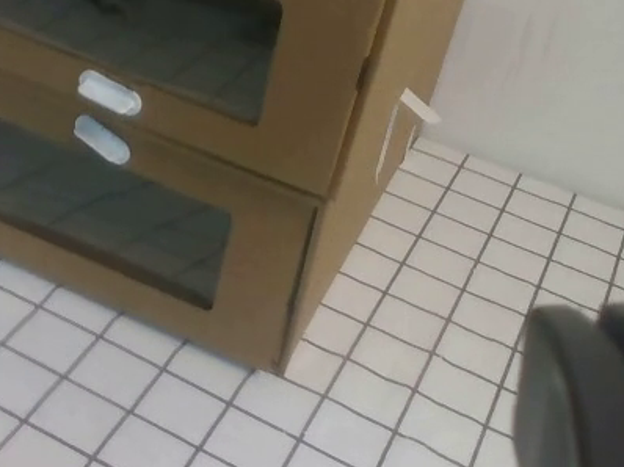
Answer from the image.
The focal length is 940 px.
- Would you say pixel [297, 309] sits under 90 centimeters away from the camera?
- yes
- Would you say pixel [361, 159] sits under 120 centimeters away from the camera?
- yes
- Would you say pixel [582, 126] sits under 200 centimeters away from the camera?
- yes
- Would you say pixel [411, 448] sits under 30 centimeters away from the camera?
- no
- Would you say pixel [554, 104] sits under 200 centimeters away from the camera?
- yes
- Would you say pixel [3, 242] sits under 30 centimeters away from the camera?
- no
